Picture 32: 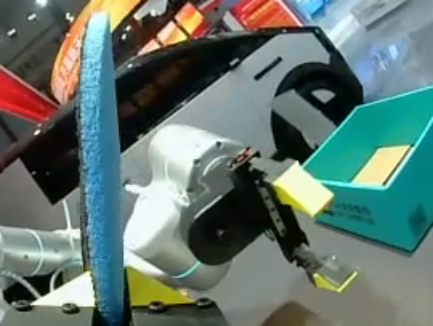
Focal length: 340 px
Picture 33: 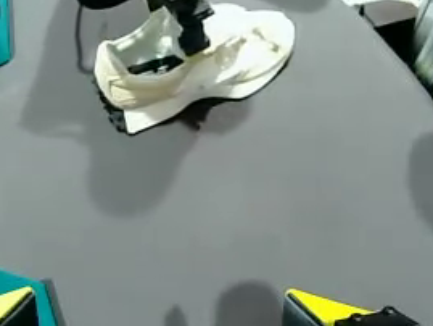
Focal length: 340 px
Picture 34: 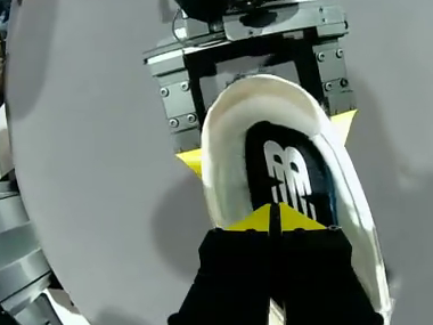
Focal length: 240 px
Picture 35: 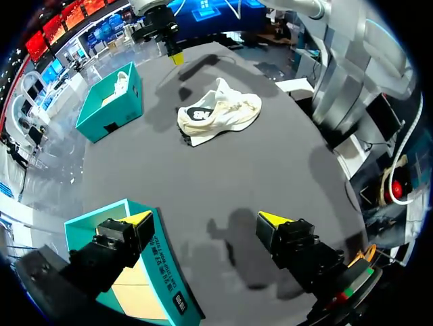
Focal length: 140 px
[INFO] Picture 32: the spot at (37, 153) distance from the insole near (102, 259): 2.9 m
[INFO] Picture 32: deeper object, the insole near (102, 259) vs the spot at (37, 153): the spot at (37, 153)
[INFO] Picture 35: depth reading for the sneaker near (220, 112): 0.4 m
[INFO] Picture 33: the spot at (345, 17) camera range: 0.5 m
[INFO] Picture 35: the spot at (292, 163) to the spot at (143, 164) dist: 0.5 m
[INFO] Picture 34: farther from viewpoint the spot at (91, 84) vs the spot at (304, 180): the spot at (91, 84)
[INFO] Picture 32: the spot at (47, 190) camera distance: 2.5 m
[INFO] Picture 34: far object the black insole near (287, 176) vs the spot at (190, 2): the black insole near (287, 176)
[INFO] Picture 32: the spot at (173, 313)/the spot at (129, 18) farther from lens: the spot at (129, 18)
